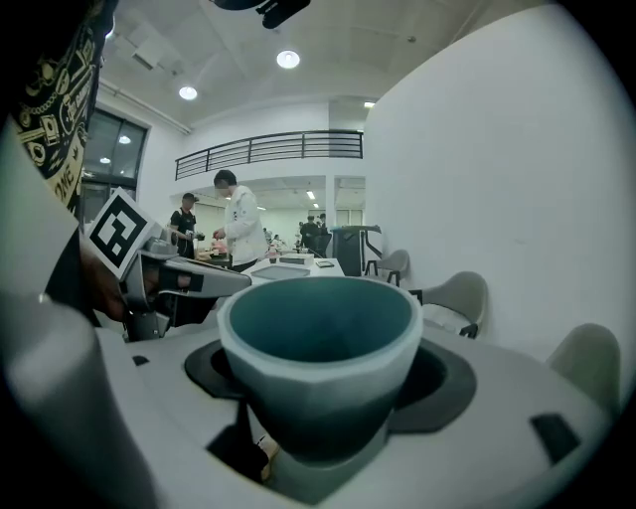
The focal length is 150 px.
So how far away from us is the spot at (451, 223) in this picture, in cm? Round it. Looks like 89 cm.
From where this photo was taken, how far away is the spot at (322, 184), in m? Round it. 4.35 m from the camera.
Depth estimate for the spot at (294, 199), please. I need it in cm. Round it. Maybe 574 cm.
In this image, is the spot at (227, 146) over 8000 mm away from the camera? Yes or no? no
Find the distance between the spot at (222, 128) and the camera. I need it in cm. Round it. 347 cm from the camera.
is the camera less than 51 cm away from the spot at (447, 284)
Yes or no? no
